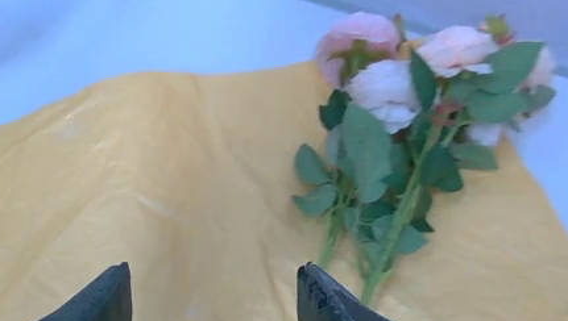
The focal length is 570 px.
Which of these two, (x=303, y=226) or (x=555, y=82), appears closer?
(x=303, y=226)

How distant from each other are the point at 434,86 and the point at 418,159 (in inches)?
2.41

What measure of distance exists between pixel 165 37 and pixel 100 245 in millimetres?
246

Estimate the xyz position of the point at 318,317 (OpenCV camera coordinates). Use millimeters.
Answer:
(7, 32, 114)

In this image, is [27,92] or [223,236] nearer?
[223,236]

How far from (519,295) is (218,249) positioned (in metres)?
0.234

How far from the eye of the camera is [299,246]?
17.95 inches

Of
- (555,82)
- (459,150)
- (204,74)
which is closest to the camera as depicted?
(459,150)

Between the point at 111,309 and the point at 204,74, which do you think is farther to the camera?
the point at 204,74

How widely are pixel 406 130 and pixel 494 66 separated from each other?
8.8cm

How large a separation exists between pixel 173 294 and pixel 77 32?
305 millimetres

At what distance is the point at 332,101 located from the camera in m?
0.543

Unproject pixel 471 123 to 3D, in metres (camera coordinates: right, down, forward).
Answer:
(0.152, -0.029, 0.493)

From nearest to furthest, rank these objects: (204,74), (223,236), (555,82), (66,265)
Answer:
1. (66,265)
2. (223,236)
3. (204,74)
4. (555,82)

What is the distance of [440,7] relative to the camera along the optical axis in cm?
62.3

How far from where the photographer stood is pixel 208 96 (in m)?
0.535

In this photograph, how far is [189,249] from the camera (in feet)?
1.445

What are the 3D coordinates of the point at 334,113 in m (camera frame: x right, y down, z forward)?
(0.044, -0.041, 0.533)

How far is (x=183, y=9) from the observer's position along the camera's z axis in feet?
1.983

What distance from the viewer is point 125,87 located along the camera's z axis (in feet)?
1.646

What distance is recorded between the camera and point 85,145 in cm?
46.6

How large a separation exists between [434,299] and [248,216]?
0.157 metres

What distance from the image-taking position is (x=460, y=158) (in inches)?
19.71
